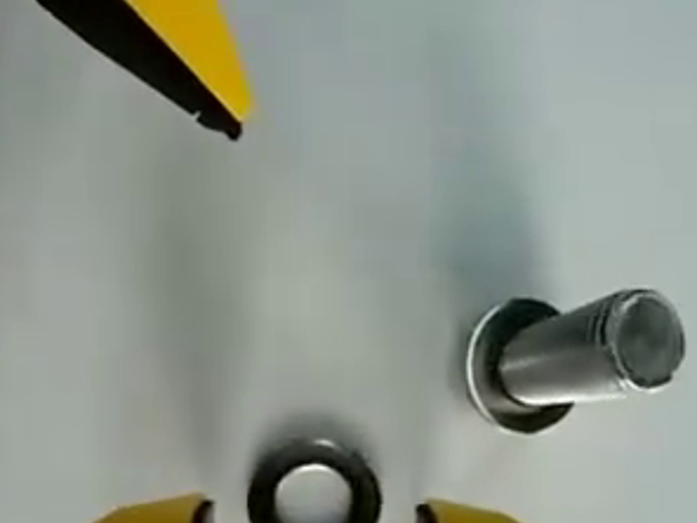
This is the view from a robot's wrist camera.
Prompt: Tell me how far into the scene the spot at (81, 366) sits, measured from the camera. Tell me briefly.
Response: The spot at (81, 366) is at a depth of 12.7 centimeters.

Prompt: how far is it the spot at (81, 366) to the spot at (608, 109)
Tell me briefly.
Response: The spot at (608, 109) lies at a distance from the spot at (81, 366) of about 20.0 centimeters.

Prompt: What is the distance between the camera and the spot at (55, 465)? Tell me briefly.
Response: In camera coordinates, the spot at (55, 465) has a depth of 11.8 centimeters.

Prompt: What's the camera depth reading for the spot at (648, 437)? Tell me briefly.
Response: Along the camera's viewing axis, the spot at (648, 437) is 13.2 centimeters out.

